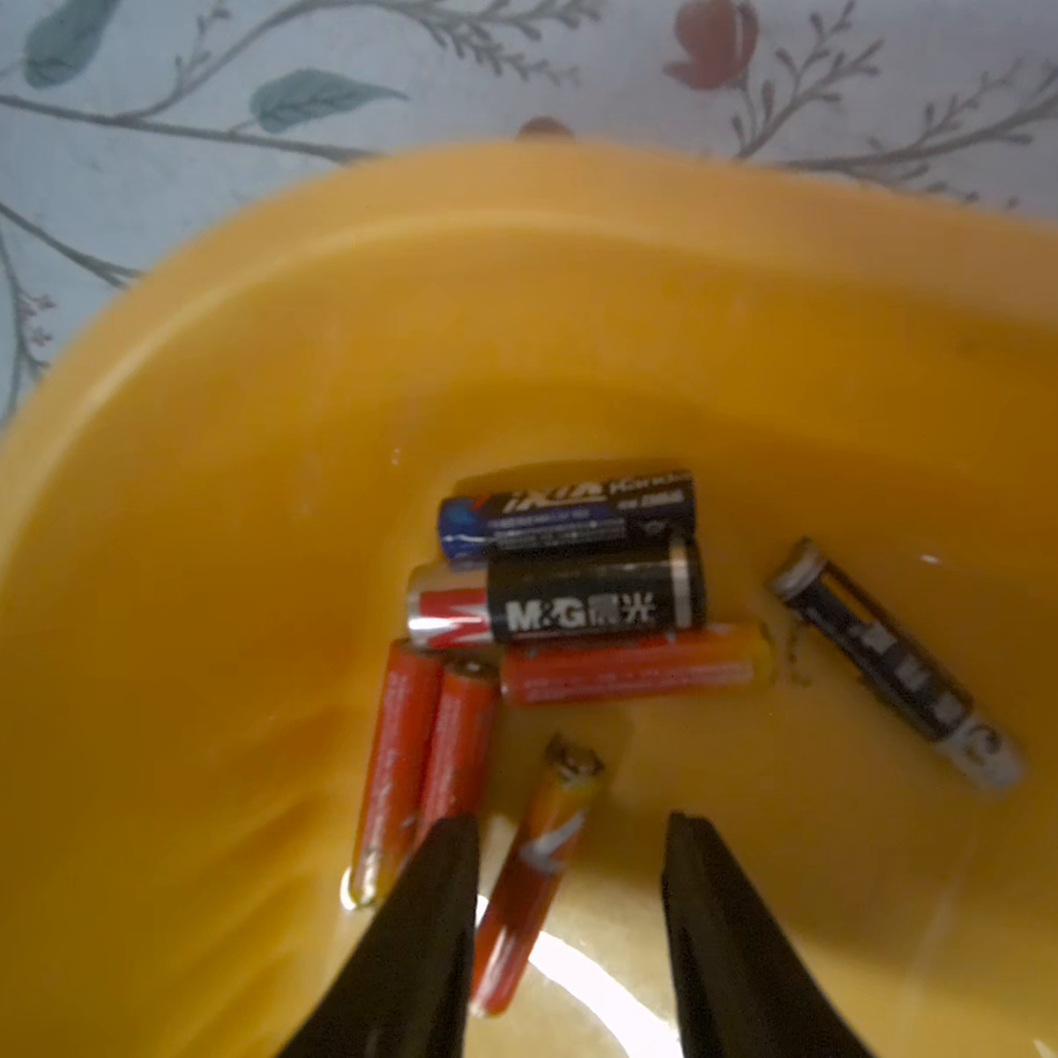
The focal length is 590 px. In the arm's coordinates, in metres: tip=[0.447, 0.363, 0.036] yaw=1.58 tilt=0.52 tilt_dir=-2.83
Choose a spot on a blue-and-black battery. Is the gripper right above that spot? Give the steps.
Blue-and-black battery: pixel (563, 513)
Going straight down, the gripper lands at: (577, 841)
Gap right in the image ≈ -0.002 m
Gap up in the image ≈ 0.051 m
Image right, in the arm's axes = (cos(yaw), sin(yaw)) = (cos(1.58), sin(1.58)) = (-0.009, 1.000)
Image up, in the arm's axes = (-sin(yaw), cos(yaw)) = (-1.000, -0.009)
Move = gap right × image right + gap up × image up = -0.002 × (-0.009, 1.000) + 0.051 × (-1.000, -0.009) = (-0.051, -0.002) m
Target = tip + move = (0.447, 0.363) + (-0.051, -0.002) = (0.396, 0.361) m
Distance to move = √((-0.051)² + (-0.002)²) = 0.051 m
Lined up (within 0.02 m)? 0.051 ≥ 0.02, so no
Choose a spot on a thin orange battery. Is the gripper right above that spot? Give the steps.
Thin orange battery: pixel (536, 869)
Going straight down, the gripper lands at: (577, 841)
Gap right in the image ≈ -0.007 m
Gap up in the image ≈ -0.005 m
Image right, in the arm's axes = (cos(yaw), sin(yaw)) = (cos(1.58), sin(1.58)) = (-0.009, 1.000)
Image up, in the arm's axes = (-sin(yaw), cos(yaw)) = (-1.000, -0.009)
Move = gap right × image right + gap up × image up = -0.007 × (-0.009, 1.000) + (-0.005) × (-1.000, -0.009) = (0.005, -0.007) m
Target = tip + move = (0.447, 0.363) + (0.005, -0.007) = (0.452, 0.356) m
Distance to move = √(0.005² + (-0.007)²) = 0.009 m
Lined up (within 0.02 m)? 0.009 < 0.02, so yes
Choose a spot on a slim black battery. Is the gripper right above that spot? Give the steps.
Slim black battery: pixel (904, 664)
Going straight down, the gripper lands at: (577, 841)
Gap right in the image ≈ 0.050 m
Gap up in the image ≈ 0.031 m
Image right, in the arm's axes = (cos(yaw), sin(yaw)) = (cos(1.58), sin(1.58)) = (-0.009, 1.000)
Image up, in the arm's axes = (-sin(yaw), cos(yaw)) = (-1.000, -0.009)
Move = gap right × image right + gap up × image up = 0.050 × (-0.009, 1.000) + 0.031 × (-1.000, -0.009) = (-0.031, 0.050) m
Target = tip + move = (0.447, 0.363) + (-0.031, 0.050) = (0.416, 0.413) m
Distance to move = √((-0.031)² + 0.050²) = 0.059 m
Lined up (within 0.02 m)? 0.059 ≥ 0.02, so no
